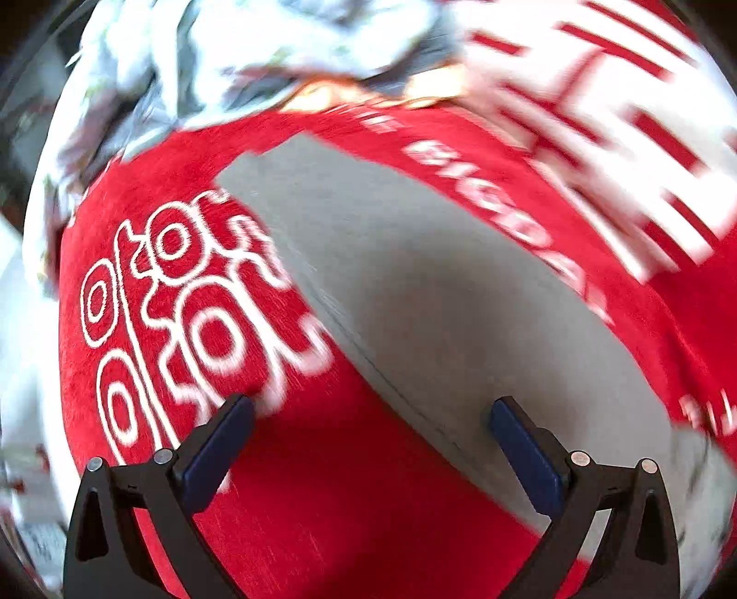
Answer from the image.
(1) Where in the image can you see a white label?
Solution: not in the image
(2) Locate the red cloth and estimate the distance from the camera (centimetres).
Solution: (323, 483), 9.1 cm
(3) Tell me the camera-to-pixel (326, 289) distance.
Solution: around 12.2 cm
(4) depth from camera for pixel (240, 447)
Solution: around 8.7 cm
